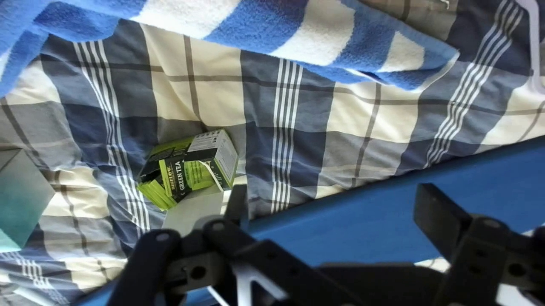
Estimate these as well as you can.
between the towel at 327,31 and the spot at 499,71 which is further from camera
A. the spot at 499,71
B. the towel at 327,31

A

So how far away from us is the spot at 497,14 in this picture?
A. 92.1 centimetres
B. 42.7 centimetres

B

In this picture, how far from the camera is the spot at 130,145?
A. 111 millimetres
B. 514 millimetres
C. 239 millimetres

B

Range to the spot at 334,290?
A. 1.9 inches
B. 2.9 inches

B

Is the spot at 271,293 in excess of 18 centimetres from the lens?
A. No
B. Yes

A

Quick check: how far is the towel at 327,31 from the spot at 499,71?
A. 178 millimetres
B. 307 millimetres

B

